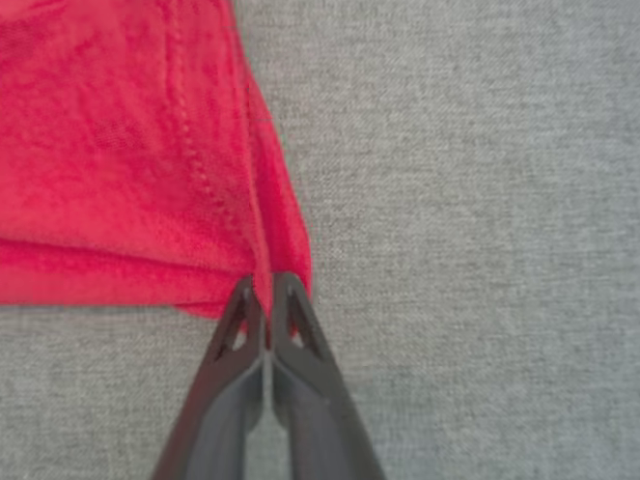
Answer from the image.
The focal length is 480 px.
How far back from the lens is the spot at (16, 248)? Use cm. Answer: Around 10.6 cm.
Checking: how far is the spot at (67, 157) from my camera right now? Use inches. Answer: Around 4.3 in.
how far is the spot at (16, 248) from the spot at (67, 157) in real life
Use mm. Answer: Roughly 26 mm.
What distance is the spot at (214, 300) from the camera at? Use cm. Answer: Roughly 10.8 cm from the viewpoint.
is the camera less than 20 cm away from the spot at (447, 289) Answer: Yes.
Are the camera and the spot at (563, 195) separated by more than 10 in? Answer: No.
